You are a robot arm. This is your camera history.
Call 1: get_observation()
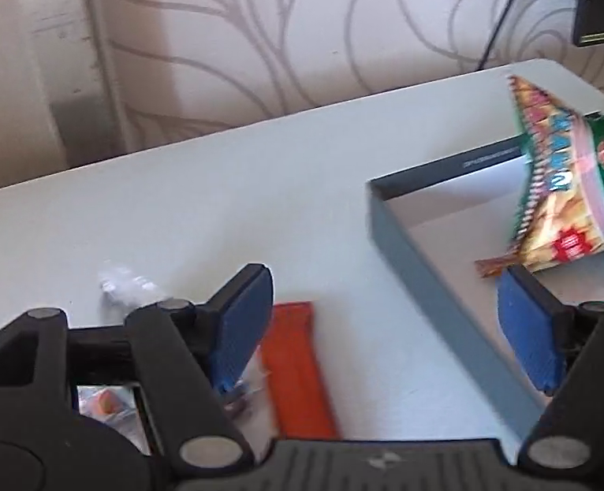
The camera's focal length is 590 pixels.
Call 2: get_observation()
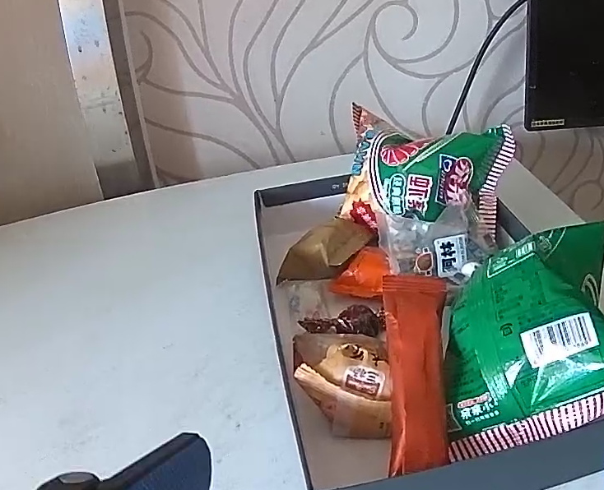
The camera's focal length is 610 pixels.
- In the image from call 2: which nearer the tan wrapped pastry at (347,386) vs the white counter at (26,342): tan wrapped pastry
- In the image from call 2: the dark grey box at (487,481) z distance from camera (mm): 242
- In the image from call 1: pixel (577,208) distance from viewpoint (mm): 257
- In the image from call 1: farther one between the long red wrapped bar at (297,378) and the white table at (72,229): white table
